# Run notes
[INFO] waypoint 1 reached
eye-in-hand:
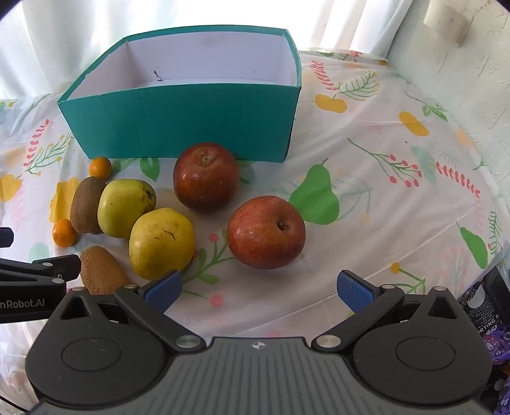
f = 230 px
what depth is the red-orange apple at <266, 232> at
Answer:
about 0.185 m
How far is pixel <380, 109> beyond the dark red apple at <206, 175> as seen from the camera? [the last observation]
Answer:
about 0.164 m
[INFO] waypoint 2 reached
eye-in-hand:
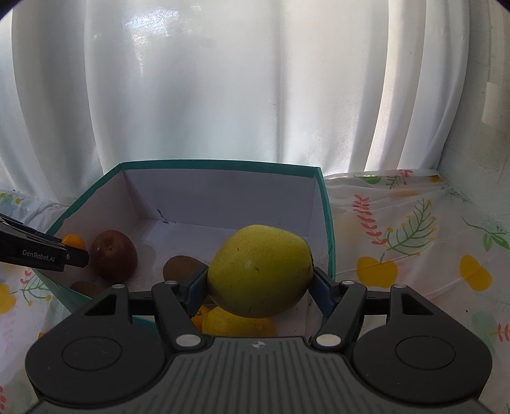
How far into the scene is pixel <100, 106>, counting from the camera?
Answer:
about 0.278 m
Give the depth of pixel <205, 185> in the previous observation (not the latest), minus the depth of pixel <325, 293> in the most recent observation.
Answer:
0.112 m
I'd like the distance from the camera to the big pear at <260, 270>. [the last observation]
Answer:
about 0.108 m
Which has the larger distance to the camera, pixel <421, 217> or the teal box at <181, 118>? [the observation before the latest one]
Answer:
pixel <421, 217>
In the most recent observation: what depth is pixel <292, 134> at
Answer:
about 0.385 m
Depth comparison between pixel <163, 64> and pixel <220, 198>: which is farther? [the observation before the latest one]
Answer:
pixel <163, 64>
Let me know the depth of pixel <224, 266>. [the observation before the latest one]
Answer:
about 0.223 m
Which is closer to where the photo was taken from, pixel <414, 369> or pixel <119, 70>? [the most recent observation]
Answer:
pixel <414, 369>
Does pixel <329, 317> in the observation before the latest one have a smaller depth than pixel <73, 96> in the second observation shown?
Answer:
yes
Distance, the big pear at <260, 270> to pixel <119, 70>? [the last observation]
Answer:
about 0.343 m
